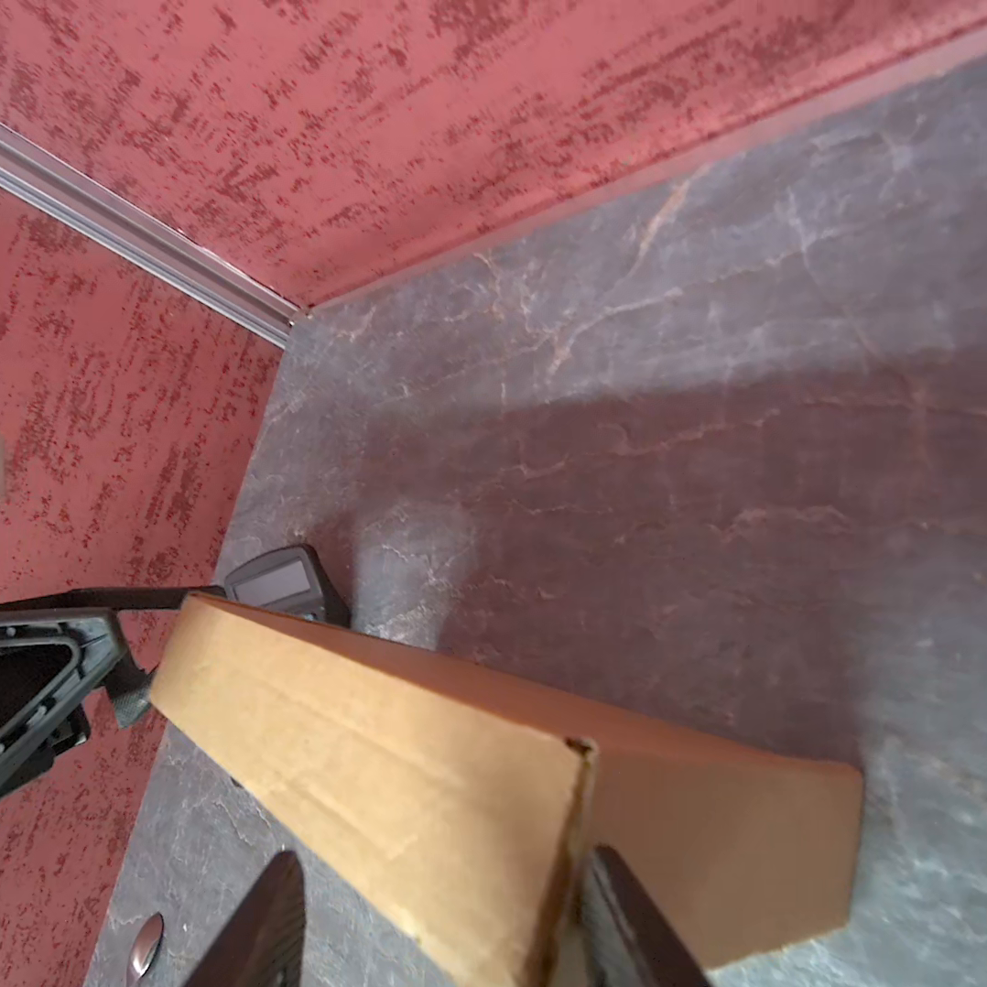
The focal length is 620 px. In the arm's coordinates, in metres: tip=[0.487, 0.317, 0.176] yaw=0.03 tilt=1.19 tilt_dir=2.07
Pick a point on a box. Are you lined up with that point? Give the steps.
Box: at (447, 775)
Going straight down, the gripper lands at: (480, 887)
Error right in the picture ≈ -0.007 m
Error up in the picture ≈ 0.017 m
Picture right, in the arm's axes = (cos(yaw), sin(yaw)) = (cos(0.03), sin(0.03)) = (1.000, 0.030)
Picture up, in the arm's axes = (-sin(yaw), cos(yaw)) = (-0.030, 1.000)
Move = error right × picture right + error up × picture up = -0.007 × (1.000, 0.030) + 0.017 × (-0.030, 1.000) = (-0.008, 0.017) m
New position = tip + move = (0.487, 0.317) + (-0.008, 0.017) = (0.479, 0.334) m
Distance to move = √((-0.008)² + 0.017²) = 0.019 m
Lined up (within 0.02 m)? 0.019 < 0.02, so yes
